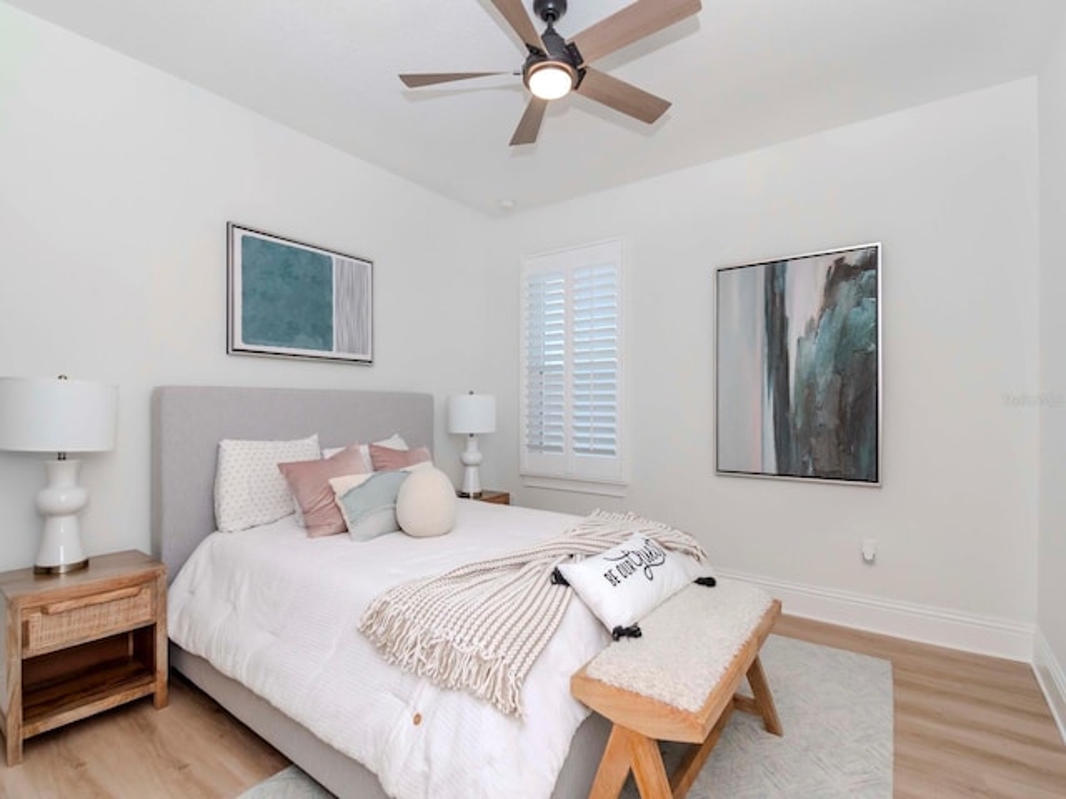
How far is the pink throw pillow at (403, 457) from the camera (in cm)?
297.3
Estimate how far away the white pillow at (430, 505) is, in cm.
235.4
